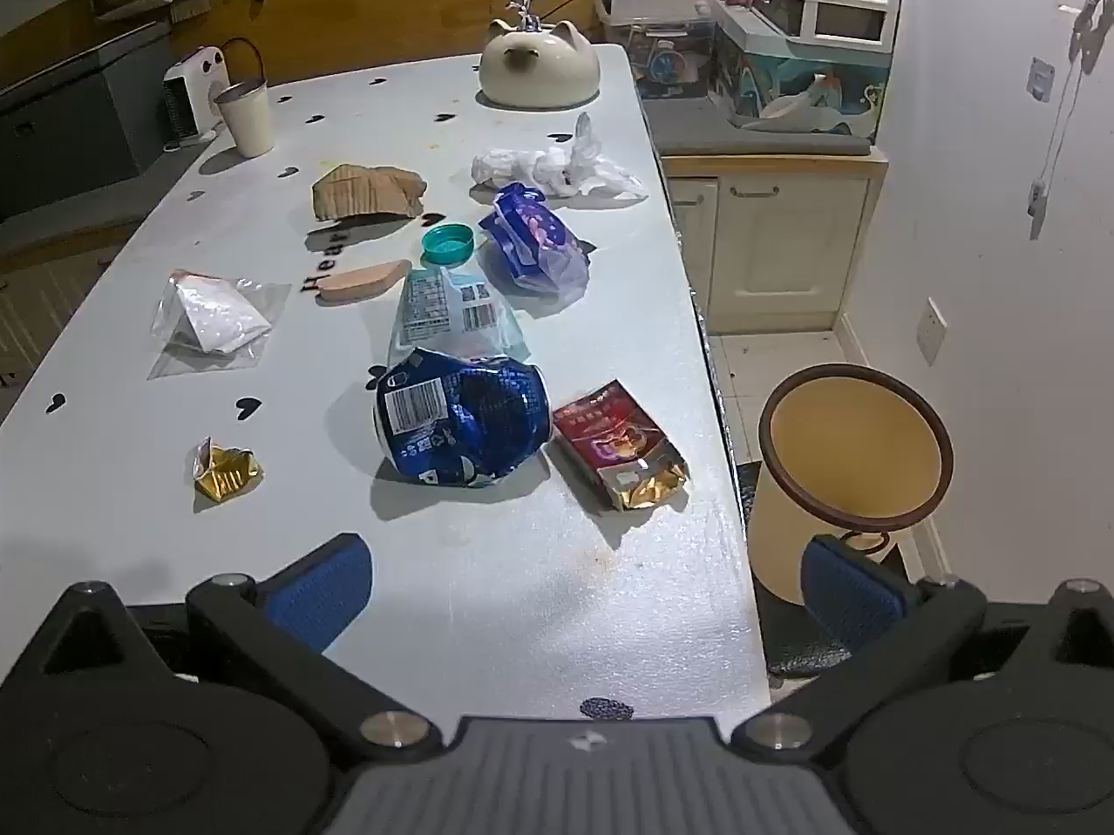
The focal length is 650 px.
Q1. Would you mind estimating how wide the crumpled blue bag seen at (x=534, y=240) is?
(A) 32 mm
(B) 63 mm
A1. B

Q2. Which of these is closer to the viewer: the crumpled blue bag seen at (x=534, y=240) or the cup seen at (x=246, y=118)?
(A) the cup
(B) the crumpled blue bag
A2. B

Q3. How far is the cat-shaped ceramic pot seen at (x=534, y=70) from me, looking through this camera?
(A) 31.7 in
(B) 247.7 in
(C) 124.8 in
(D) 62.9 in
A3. A

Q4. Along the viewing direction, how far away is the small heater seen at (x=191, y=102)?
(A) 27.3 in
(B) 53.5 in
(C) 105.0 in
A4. B

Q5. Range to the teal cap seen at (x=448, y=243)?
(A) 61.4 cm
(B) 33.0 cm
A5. A

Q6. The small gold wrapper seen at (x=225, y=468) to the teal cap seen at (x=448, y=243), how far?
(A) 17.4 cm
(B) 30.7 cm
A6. B

